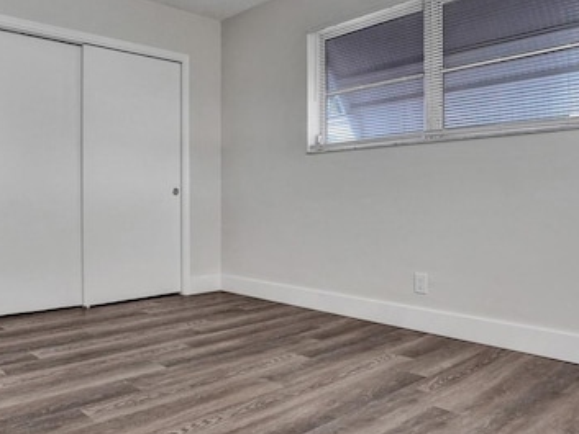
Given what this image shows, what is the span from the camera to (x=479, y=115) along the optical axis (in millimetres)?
3087

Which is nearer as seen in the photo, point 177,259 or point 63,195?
point 63,195

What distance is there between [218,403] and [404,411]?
0.70 metres

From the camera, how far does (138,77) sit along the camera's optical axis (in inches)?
156

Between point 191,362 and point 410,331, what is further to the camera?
point 410,331

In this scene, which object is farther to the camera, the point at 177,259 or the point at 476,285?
the point at 177,259

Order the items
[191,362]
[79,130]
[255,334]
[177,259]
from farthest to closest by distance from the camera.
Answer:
1. [177,259]
2. [79,130]
3. [255,334]
4. [191,362]

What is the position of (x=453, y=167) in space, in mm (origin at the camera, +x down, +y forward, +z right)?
(-296, 3152, 940)

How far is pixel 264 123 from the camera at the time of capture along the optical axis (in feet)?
13.8

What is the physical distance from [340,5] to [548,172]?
1825 mm

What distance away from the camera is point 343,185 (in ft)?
12.1

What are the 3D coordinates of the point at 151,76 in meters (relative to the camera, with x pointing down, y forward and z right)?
(-1.18, 4.07, -1.16)

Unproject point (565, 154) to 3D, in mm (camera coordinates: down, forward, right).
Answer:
(-317, 2754, 1346)

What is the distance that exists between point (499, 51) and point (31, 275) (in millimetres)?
3301

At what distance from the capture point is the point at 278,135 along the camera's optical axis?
4103mm

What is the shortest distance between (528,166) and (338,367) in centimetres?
146

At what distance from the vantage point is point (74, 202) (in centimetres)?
362

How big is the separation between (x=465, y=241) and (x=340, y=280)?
36.8 inches

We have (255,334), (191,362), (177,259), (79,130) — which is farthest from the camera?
(177,259)

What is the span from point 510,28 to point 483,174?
0.81m

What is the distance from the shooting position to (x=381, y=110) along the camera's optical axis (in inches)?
139

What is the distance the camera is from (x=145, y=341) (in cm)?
283

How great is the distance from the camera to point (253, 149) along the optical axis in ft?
14.1
